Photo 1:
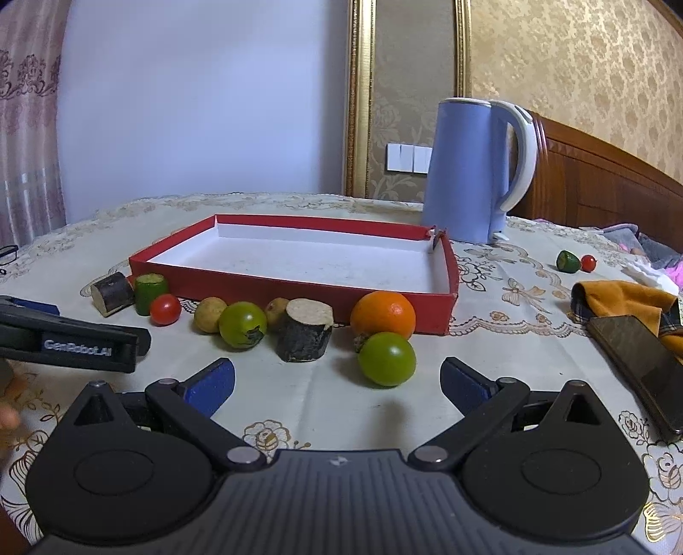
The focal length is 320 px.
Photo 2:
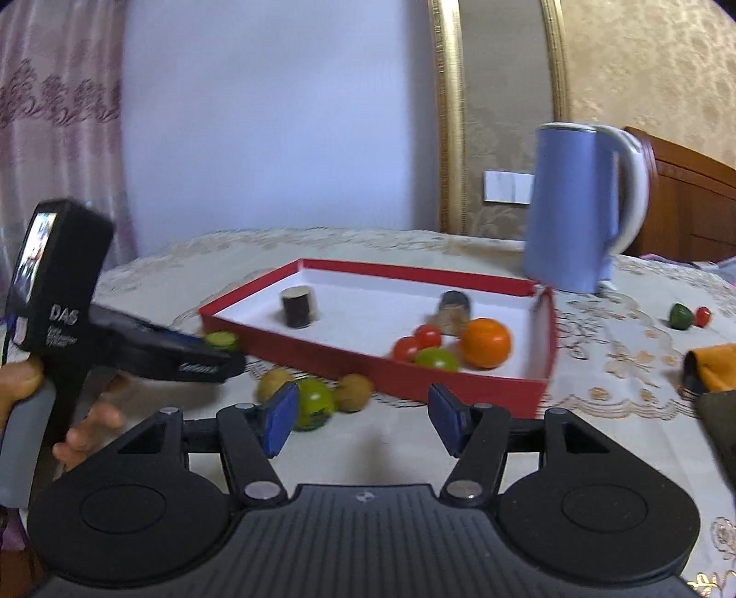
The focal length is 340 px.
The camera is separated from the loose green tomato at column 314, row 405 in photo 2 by eight inches.
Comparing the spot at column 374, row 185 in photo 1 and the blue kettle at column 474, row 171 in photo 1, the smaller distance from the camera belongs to the blue kettle at column 474, row 171 in photo 1.
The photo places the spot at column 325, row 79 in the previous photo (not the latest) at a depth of thirty-six inches.
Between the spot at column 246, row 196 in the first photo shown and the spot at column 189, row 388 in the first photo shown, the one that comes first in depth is the spot at column 189, row 388 in the first photo shown.
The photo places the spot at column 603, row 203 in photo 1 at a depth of thirty-nine inches.
